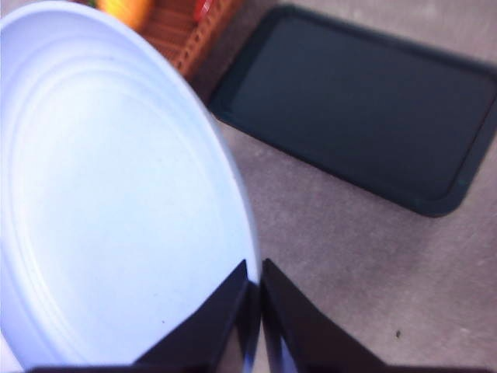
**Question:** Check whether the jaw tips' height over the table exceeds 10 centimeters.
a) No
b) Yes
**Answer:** b)

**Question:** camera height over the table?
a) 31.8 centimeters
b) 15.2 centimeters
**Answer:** a)

